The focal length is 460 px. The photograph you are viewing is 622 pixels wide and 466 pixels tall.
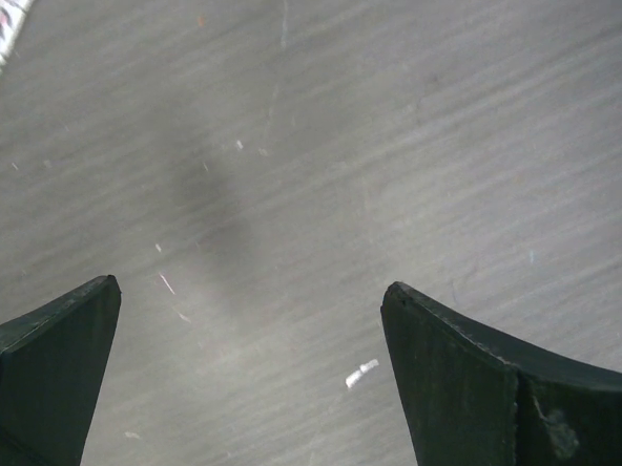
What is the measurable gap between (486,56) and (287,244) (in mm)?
180

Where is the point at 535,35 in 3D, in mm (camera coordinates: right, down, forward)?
(145, -129, 315)

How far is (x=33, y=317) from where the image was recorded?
10.1 cm

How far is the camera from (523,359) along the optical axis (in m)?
0.087

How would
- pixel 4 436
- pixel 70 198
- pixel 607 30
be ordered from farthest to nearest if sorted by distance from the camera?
1. pixel 607 30
2. pixel 70 198
3. pixel 4 436

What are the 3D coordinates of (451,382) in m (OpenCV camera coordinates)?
(0.030, 0.032, 0.101)

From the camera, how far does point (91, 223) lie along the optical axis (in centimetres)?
28.8

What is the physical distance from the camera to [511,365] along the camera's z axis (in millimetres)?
83

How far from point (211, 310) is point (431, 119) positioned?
19.5 cm

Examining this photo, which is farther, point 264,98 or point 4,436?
point 264,98

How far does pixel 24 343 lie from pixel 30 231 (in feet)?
0.779

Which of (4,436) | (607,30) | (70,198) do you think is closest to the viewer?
(4,436)

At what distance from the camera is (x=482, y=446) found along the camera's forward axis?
89 mm

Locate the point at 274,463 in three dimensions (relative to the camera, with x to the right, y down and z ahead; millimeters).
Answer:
(-27, 167, 325)

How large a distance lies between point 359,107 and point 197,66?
10.9 centimetres

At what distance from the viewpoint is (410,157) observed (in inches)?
12.32

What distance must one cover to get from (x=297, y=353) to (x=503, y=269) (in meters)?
0.154

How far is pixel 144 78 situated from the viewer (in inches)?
11.12

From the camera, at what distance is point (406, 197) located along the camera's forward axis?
31.6 centimetres

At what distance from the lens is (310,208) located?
30.7 centimetres

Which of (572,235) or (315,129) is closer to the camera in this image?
(315,129)

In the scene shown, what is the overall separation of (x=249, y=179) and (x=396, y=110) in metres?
0.107

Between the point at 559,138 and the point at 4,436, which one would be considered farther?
the point at 559,138
